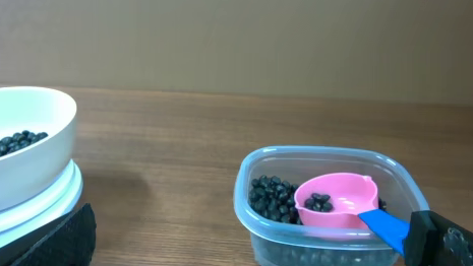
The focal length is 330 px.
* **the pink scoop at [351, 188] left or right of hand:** right
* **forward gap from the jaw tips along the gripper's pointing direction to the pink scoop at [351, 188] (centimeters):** 18.8
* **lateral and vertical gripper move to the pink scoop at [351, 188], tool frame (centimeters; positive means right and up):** (9.2, -13.7)
